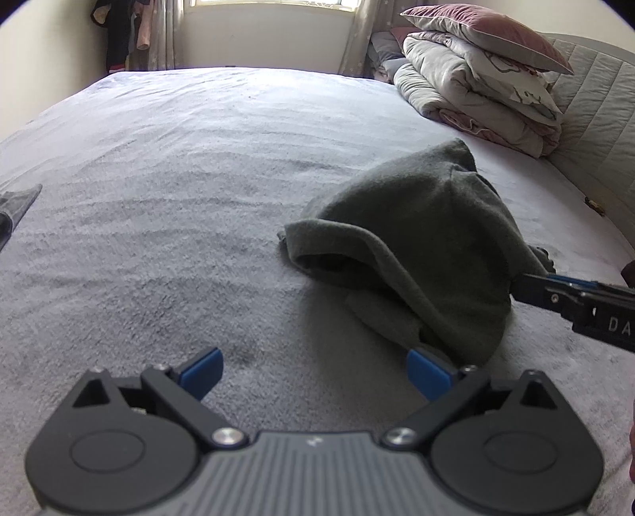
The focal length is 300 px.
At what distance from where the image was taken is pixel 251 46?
1780 mm

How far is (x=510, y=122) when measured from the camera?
69.8 cm

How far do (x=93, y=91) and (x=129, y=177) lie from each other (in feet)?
3.574

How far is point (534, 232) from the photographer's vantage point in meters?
0.369

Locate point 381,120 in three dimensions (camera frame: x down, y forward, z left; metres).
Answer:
(-0.392, 0.637, -0.163)

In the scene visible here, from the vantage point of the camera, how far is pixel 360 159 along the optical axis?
42.8cm

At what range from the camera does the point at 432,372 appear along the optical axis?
111 mm

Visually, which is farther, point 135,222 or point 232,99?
point 232,99

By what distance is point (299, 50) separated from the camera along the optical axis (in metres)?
1.837

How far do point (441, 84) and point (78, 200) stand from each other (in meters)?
0.948

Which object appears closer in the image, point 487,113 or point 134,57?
point 487,113

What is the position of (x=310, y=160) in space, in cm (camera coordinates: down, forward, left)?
(-16.8, 39.4, 0.6)

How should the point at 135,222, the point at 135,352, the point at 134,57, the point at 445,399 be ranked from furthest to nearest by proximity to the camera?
1. the point at 134,57
2. the point at 135,222
3. the point at 135,352
4. the point at 445,399

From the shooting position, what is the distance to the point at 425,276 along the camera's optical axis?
0.621 ft

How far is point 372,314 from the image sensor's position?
20.2 centimetres

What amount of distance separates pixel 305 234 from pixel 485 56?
2.874 feet

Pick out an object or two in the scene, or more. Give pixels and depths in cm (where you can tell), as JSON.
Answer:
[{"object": "padded headboard", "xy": [599, 119]}, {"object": "grey bed cover", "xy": [179, 179], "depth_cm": 31.8}, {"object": "dark green garment", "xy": [416, 238], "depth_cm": 19.3}]

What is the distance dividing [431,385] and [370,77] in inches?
95.45
